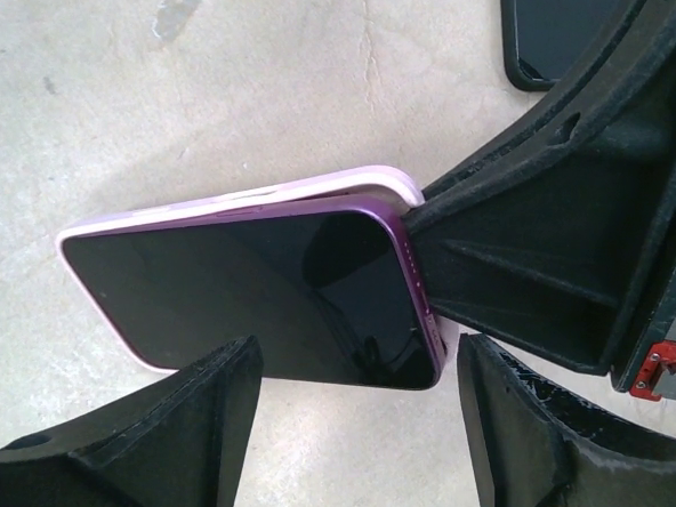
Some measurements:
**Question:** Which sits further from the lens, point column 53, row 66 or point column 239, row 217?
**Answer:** point column 53, row 66

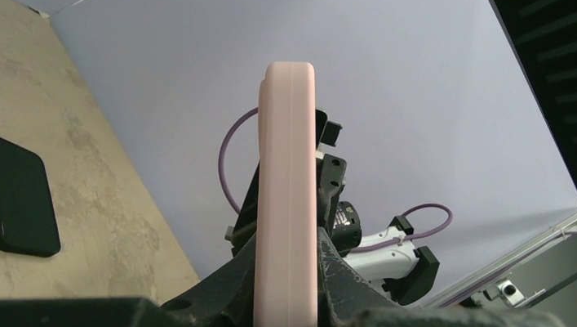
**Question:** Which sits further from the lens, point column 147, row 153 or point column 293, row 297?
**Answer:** point column 147, row 153

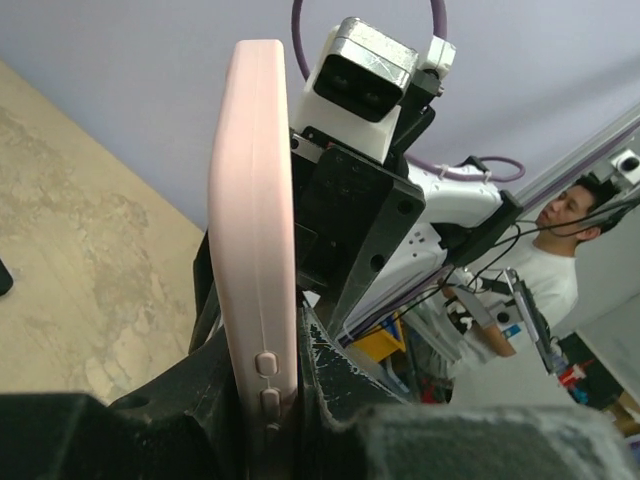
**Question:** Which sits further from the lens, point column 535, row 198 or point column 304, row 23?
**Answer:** point column 535, row 198

